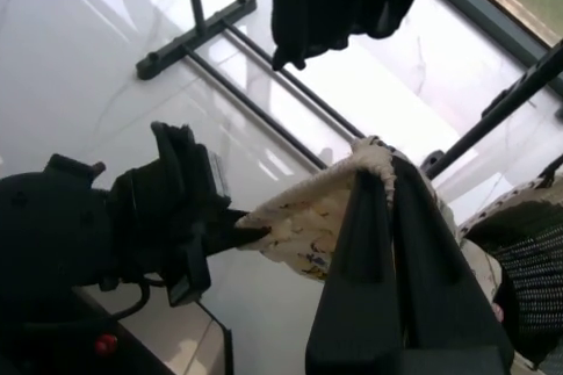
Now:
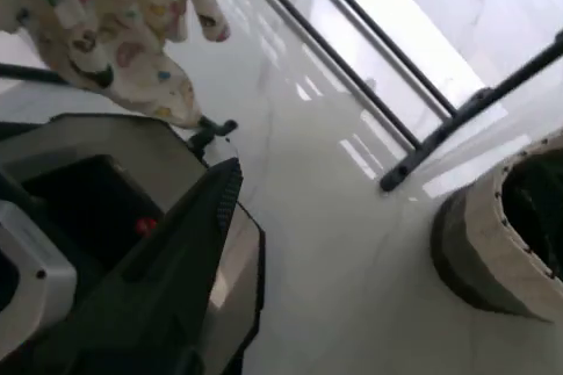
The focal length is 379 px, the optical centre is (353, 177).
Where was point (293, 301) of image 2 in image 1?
out of view
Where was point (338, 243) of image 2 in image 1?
[310, 322]
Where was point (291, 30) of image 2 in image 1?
[247, 118]
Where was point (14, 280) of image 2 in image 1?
out of view
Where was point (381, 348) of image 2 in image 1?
out of view
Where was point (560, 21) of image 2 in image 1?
[496, 81]
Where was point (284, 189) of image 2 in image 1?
[252, 275]
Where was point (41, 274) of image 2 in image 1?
out of view
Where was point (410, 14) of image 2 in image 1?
[358, 90]
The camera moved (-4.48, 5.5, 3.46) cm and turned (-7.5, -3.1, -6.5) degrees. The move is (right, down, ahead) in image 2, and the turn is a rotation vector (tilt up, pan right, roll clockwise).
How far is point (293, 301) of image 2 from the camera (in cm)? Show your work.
Same point in image 1: out of view, so can't triangulate
Depth by eye ≈ 82.2 cm
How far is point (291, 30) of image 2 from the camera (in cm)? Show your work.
Same point in image 1: (247, 118)
Lens distortion: small
Without the rotation = (247, 118) rotated by (7.5, 3.1, 6.5) degrees = (276, 56)
Disparity in y = 56 - 30 = 26 px
Pixels from centre = 56 - 177 = -121 px
Depth = (focal length · move down - pixels from centre · move ahead) / disparity = (379 · 5.5 - (-121) · 3.46) / 26 = (2084.5 - (-418.66)) / 26 = 2503.16 / 26 = 96.3 cm
